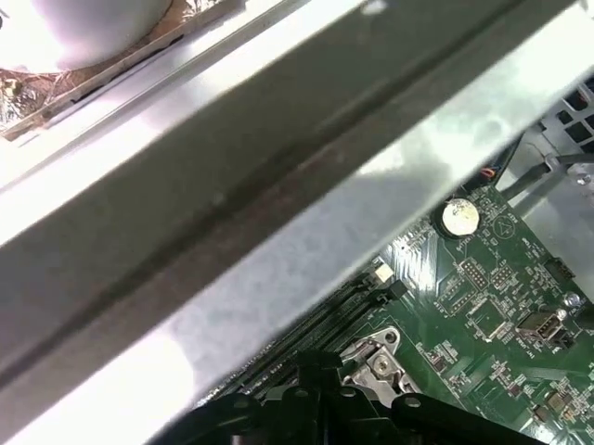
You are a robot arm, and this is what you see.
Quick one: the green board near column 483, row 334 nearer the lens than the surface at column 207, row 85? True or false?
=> True
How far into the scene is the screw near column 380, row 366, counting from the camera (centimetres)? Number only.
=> 17.4
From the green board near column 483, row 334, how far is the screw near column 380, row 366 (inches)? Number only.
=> 2.3
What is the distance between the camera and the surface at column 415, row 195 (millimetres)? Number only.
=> 33
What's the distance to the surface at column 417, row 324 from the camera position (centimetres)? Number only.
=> 18.4
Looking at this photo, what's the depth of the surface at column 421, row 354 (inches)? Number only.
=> 7.1
